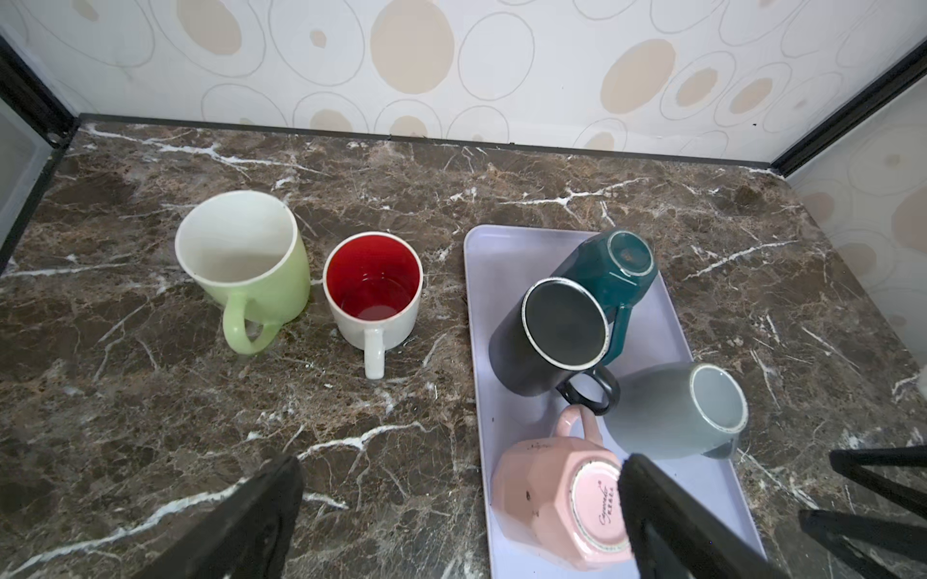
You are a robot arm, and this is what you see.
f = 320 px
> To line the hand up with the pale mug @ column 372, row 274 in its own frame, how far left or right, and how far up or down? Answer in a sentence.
The sideways and vertical offset from the gripper's axis to the pale mug @ column 372, row 274 is 8.9 cm left and 5.2 cm down.
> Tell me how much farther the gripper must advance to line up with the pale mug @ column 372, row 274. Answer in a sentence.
The pale mug @ column 372, row 274 lies ahead of the gripper tips, along the gripper axis, by 25.6 cm.
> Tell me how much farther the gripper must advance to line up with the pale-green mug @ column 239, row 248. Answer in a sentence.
The pale-green mug @ column 239, row 248 lies ahead of the gripper tips, along the gripper axis, by 22.3 cm.
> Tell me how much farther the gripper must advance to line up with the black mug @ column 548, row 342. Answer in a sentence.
The black mug @ column 548, row 342 lies ahead of the gripper tips, along the gripper axis, by 15.5 cm.
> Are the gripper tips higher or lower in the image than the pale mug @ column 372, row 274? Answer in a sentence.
The gripper tips are lower in the image.
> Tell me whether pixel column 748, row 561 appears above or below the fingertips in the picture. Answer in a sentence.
Pixel column 748, row 561 appears below the fingertips in the picture.
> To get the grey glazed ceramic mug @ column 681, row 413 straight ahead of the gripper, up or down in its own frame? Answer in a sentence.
To aim directly at the grey glazed ceramic mug @ column 681, row 413, the end effector must shift, in its own frame, down.
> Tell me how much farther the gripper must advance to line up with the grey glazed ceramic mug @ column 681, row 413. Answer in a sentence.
The grey glazed ceramic mug @ column 681, row 413 lies ahead of the gripper tips, along the gripper axis, by 12.9 cm.
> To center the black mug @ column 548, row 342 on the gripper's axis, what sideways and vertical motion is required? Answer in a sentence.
To line the gripper up with the black mug @ column 548, row 342 in its own frame, it should move 7.5 cm right and 6.6 cm down.
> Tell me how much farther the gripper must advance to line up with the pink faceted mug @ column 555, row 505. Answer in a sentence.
The pink faceted mug @ column 555, row 505 lies ahead of the gripper tips, along the gripper axis, by 6.3 cm.
